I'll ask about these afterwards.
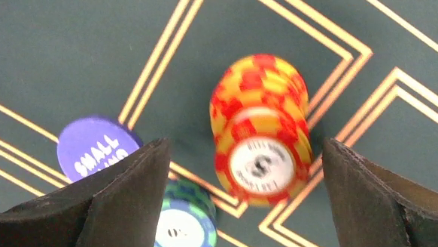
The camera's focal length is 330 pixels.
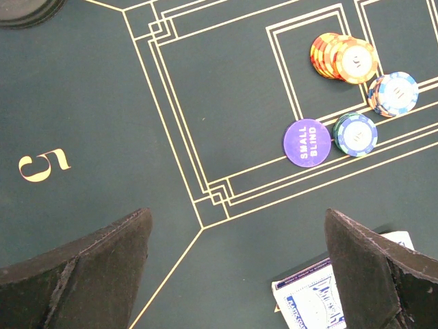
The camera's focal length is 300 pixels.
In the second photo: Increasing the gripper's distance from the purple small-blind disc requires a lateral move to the left.
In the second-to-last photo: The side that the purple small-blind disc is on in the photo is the left.
